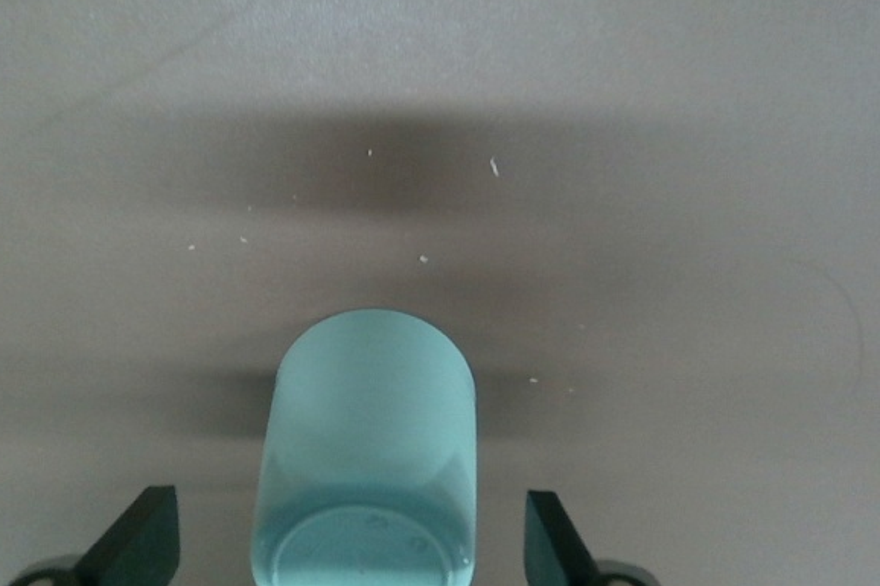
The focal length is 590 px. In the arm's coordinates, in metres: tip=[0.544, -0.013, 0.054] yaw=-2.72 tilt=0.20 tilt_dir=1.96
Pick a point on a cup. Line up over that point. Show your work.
Cup: at (370, 487)
Going straight down, the gripper lands at: (357, 504)
Gap right in the image ~ 0.004 m
Gap up in the image ~ 0.022 m
Image right, in the arm's axes = (cos(yaw), sin(yaw)) = (cos(-2.72), sin(-2.72)) = (-0.912, -0.409)
Image up, in the arm's axes = (-sin(yaw), cos(yaw)) = (0.409, -0.912)
Move = gap right * image right + gap up * image up = 0.004 * (-0.912, -0.409) + 0.022 * (0.409, -0.912) = (0.005, -0.022) m
Target = tip + move = (0.544, -0.013) + (0.005, -0.022) = (0.549, -0.035) m
Distance to move = sqrt(0.005**2 + (-0.022)**2) = 0.023 m
Lined up before moving (within 0.02 m)? 0.023 >= 0.02, so no
